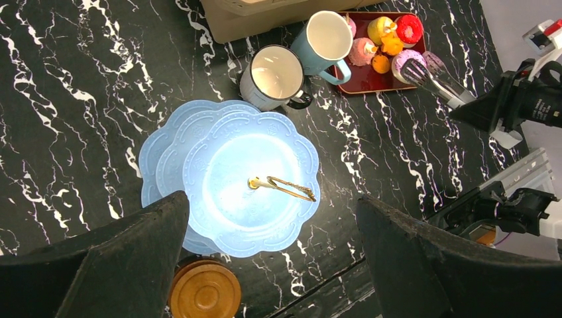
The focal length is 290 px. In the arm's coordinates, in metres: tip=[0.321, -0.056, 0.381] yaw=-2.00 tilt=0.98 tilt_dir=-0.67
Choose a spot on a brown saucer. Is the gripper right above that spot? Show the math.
Brown saucer: at (205, 297)
Spot straight below the gripper: (222, 187)
Offset right in the picture ~ 0.004 m
Offset up in the picture ~ -0.183 m
Picture right, in the arm's axes = (cos(yaw), sin(yaw)) = (cos(-2.00), sin(-2.00)) = (-0.416, -0.909)
Picture up, in the arm's axes = (-sin(yaw), cos(yaw)) = (0.909, -0.416)
Move = offset right * picture right + offset up * picture up = 0.004 * (-0.416, -0.909) + (-0.183) * (0.909, -0.416) = (-0.168, 0.072) m
Target = tip + move = (0.321, -0.056) + (-0.168, 0.072) = (0.153, 0.016) m
Length of the move = sqrt((-0.168)**2 + 0.072**2) = 0.183 m
Lined up (within 0.02 m)? 0.183 >= 0.02, so no
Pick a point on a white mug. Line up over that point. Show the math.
White mug: at (272, 81)
Spot straight below the gripper: (222, 187)
Offset right in the picture ~ 0.090 m
Offset up in the picture ~ 0.159 m
Picture right, in the arm's axes = (cos(yaw), sin(yaw)) = (cos(-2.00), sin(-2.00)) = (-0.416, -0.909)
Picture up, in the arm's axes = (-sin(yaw), cos(yaw)) = (0.909, -0.416)
Move = offset right * picture right + offset up * picture up = 0.090 * (-0.416, -0.909) + 0.159 * (0.909, -0.416) = (0.107, -0.148) m
Target = tip + move = (0.321, -0.056) + (0.107, -0.148) = (0.428, -0.204) m
Length of the move = sqrt(0.107**2 + (-0.148)**2) = 0.183 m
Lined up before moving (within 0.02 m)? 0.183 >= 0.02, so no
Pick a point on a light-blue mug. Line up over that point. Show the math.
Light-blue mug: at (323, 43)
Spot straight below the gripper: (222, 187)
Offset right in the picture ~ 0.171 m
Offset up in the picture ~ 0.225 m
Picture right, in the arm's axes = (cos(yaw), sin(yaw)) = (cos(-2.00), sin(-2.00)) = (-0.416, -0.909)
Picture up, in the arm's axes = (-sin(yaw), cos(yaw)) = (0.909, -0.416)
Move = offset right * picture right + offset up * picture up = 0.171 * (-0.416, -0.909) + 0.225 * (0.909, -0.416) = (0.133, -0.249) m
Target = tip + move = (0.321, -0.056) + (0.133, -0.249) = (0.454, -0.305) m
Length of the move = sqrt(0.133**2 + (-0.249)**2) = 0.282 m
Lined up before moving (within 0.02 m)? 0.282 >= 0.02, so no
